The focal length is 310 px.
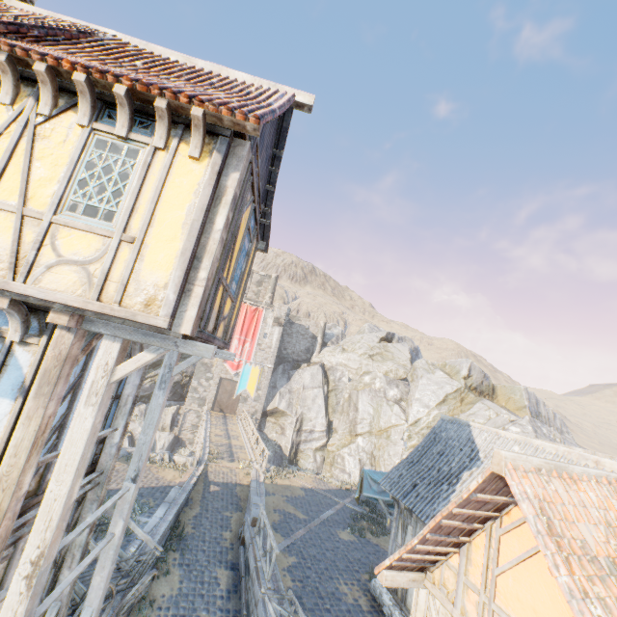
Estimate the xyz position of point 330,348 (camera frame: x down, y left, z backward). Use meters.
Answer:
(5.73, -3.10, -44.16)

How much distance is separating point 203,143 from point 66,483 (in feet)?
15.8

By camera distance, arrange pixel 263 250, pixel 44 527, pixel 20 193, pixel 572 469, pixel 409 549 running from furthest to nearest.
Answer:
1. pixel 263 250
2. pixel 409 549
3. pixel 572 469
4. pixel 20 193
5. pixel 44 527

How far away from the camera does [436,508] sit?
9.48 metres

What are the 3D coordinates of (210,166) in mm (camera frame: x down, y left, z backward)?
(-2013, 1385, -4367)

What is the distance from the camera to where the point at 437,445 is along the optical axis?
11.8 meters

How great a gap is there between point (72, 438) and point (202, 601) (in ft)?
35.9

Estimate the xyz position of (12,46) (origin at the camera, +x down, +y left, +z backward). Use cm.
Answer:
(-330, 373, -388)

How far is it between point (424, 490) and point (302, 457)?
27.9m

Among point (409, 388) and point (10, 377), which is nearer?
point (10, 377)

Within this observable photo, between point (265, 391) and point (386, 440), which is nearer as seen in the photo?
point (386, 440)

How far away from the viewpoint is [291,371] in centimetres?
4200

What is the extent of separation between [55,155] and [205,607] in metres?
13.9

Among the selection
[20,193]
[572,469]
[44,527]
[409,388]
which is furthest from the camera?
[409,388]

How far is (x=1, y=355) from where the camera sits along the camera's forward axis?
13.6ft

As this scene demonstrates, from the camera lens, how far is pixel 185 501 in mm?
14773

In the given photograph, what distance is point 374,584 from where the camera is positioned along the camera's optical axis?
35.6ft

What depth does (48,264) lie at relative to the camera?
3.90m

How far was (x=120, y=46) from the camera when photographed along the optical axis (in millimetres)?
6281

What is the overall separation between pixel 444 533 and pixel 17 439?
21.7 feet

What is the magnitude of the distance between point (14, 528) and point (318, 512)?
49.8ft

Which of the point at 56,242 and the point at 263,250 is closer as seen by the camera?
the point at 56,242

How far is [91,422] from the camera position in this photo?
4.00 m
